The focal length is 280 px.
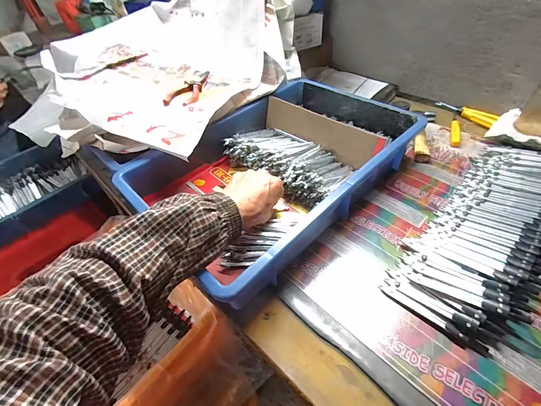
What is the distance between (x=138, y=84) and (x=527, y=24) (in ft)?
2.272

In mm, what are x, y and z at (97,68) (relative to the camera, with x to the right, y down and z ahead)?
(-330, -257, 537)

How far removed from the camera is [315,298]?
0.347 meters

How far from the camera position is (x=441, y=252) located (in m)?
0.362

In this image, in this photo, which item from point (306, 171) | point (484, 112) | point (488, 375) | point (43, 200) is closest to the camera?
point (488, 375)

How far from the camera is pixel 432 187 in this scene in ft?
1.520

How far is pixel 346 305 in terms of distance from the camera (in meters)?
0.344

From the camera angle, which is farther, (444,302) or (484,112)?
(484,112)

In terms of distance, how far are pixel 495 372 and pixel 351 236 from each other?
0.678ft

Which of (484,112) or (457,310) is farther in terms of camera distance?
(484,112)

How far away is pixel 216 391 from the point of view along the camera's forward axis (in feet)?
2.003

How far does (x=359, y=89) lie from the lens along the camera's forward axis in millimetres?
642

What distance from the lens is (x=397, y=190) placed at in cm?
46.2

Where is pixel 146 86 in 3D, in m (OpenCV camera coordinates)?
(-0.242, -0.226, 0.547)

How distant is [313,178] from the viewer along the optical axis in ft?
1.416

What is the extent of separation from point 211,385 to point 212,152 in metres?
0.467

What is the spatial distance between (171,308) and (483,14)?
2.877ft

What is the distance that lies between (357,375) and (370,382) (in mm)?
13

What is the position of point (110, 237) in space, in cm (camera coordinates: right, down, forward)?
(-14.1, 3.0, 24.7)

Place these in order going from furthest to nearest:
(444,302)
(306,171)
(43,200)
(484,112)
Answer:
(43,200), (484,112), (306,171), (444,302)

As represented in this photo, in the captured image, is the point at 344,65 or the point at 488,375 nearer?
the point at 488,375

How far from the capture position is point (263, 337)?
32.1cm

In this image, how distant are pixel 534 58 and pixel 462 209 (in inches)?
12.94
